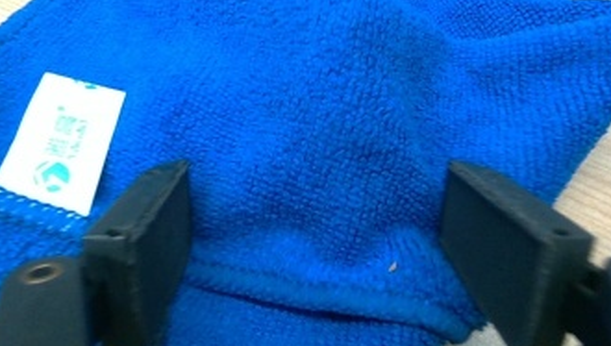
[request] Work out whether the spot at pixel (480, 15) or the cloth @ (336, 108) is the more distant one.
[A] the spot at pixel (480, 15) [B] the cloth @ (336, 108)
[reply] A
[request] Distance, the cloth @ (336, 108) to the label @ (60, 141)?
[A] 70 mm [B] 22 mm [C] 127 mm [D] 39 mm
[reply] A
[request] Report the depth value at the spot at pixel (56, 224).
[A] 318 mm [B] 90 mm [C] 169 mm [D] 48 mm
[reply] B
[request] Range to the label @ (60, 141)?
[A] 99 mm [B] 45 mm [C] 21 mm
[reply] A
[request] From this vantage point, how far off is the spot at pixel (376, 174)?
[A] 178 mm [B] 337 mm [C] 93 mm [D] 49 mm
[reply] C
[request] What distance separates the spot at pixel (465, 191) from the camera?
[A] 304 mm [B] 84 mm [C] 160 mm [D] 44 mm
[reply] B
